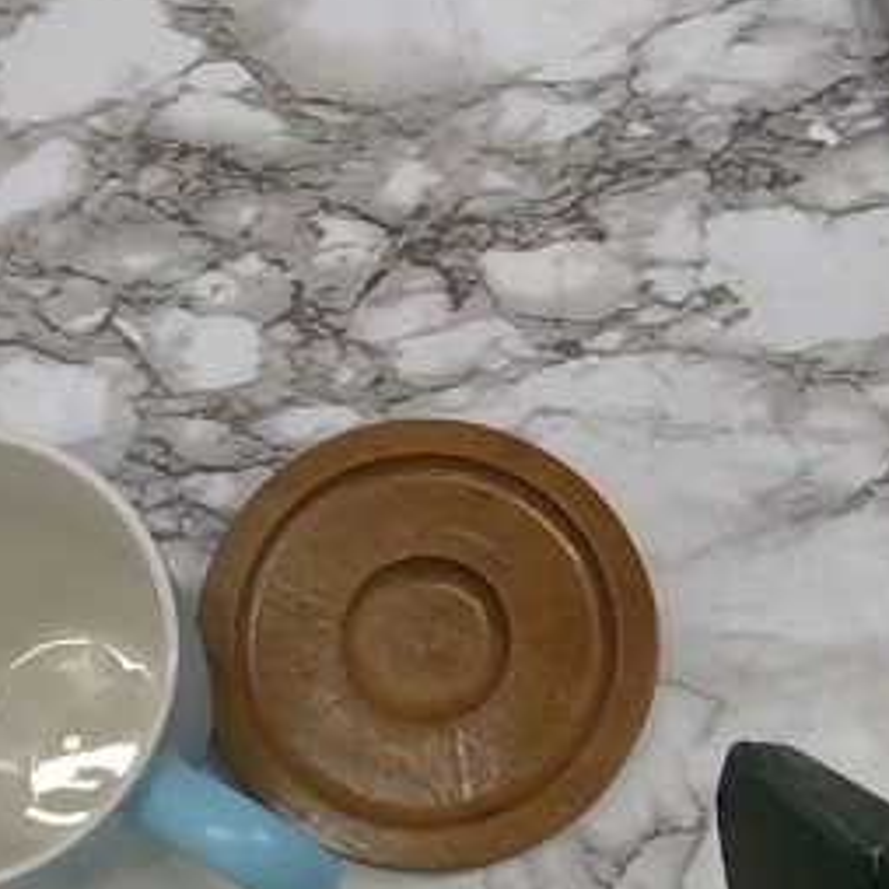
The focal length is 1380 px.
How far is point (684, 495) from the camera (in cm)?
34.3
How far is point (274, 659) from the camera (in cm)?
32.6
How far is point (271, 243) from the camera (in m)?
0.362
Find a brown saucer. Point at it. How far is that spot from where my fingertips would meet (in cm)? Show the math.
Where the fingertips would meet: at (320, 777), depth ≈ 14.9 cm
Brown saucer: at (432, 638), depth ≈ 32.9 cm
Ahead = object depth - fingertip depth = 32.9 - 14.9 = 18.0 cm
Right of the fingertips ≈ 1.8 cm
Down from the fingertips ≈ -1.1 cm
Total distance = sqrt(ahead^2 + right^2 + down^2) = sqrt(18.0^2 + 1.8^2 + (-1.1)^2) = 18.1 cm
